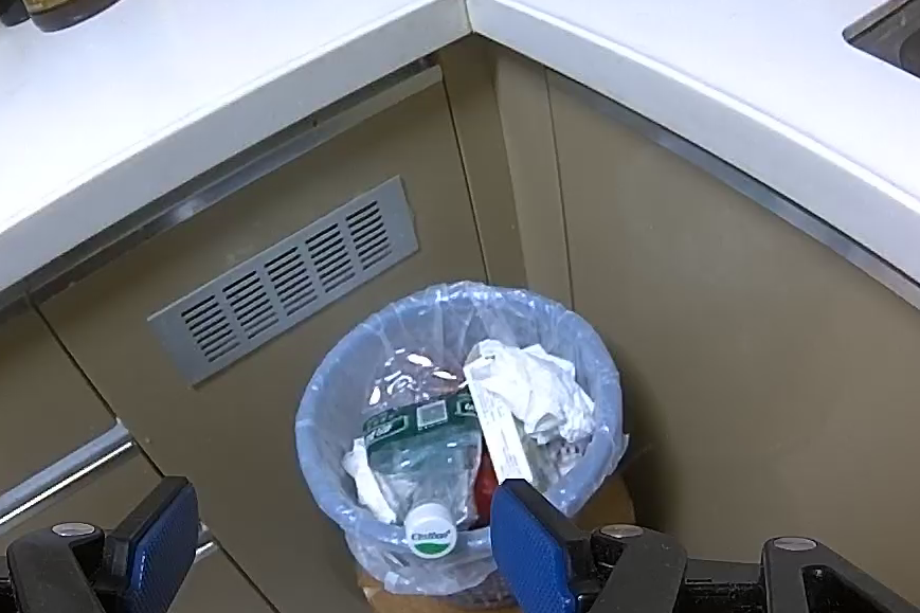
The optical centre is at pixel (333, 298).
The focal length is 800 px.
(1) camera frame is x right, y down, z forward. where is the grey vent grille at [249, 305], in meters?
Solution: (-0.073, 0.003, 0.624)
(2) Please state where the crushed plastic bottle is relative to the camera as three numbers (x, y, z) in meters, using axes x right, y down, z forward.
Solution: (0.060, 0.084, 0.604)
